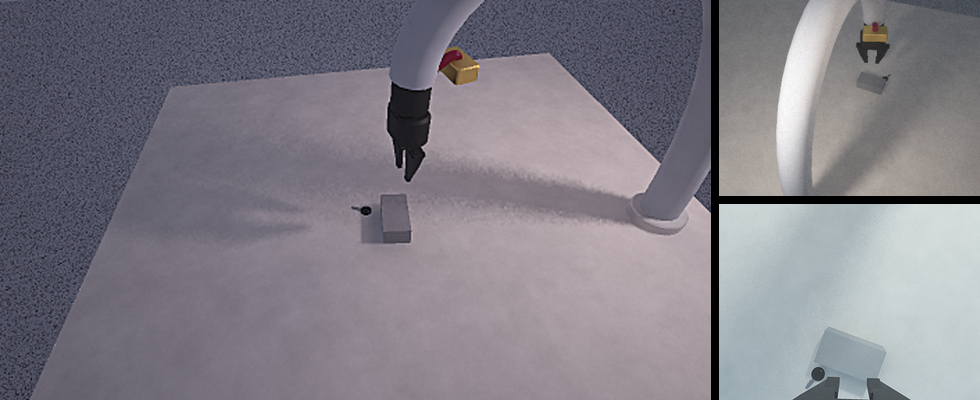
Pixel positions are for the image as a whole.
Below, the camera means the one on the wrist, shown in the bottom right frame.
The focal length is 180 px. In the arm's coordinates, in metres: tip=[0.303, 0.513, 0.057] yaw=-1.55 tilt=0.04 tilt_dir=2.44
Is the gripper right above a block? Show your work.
Block: pixel (850, 354)
Going straight down, the gripper lands at: (854, 350)
Offset right in the picture ≈ -0.005 m
Offset up in the picture ≈ -0.005 m
Picture right, in the arm's axes = (cos(yaw), sin(yaw)) = (cos(-1.55), sin(-1.55)) = (0.021, -1.000)
Picture up, in the arm's axes = (-sin(yaw), cos(yaw)) = (1.000, 0.021)
Move = offset right × picture right + offset up × picture up = -0.005 × (0.021, -1.000) + (-0.005) × (1.000, 0.021) = (-0.005, 0.005) m
Goal = tip + move = (0.303, 0.513) + (-0.005, 0.005) = (0.298, 0.518) m
Distance to move = √((-0.005)² + 0.005²) = 0.007 m
Lined up (within 0.02 m)? 0.007 < 0.02, so yes
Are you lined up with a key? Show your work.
Key: pixel (816, 376)
Going straight down, the gripper lands at: (854, 350)
Offset right in the picture ≈ -0.058 m
Offset up in the picture ≈ -0.051 m
Picture right, in the arm's axes = (cos(yaw), sin(yaw)) = (cos(-1.55), sin(-1.55)) = (0.021, -1.000)
Picture up, in the arm's axes = (-sin(yaw), cos(yaw)) = (1.000, 0.021)
Move = offset right × picture right + offset up × picture up = -0.058 × (0.021, -1.000) + (-0.051) × (1.000, 0.021) = (-0.052, 0.057) m
Goal = tip + move = (0.303, 0.513) + (-0.052, 0.057) = (0.251, 0.570) m
Distance to move = √((-0.052)² + 0.057²) = 0.077 m
Lined up (within 0.02 m)? 0.077 ≥ 0.02, so no
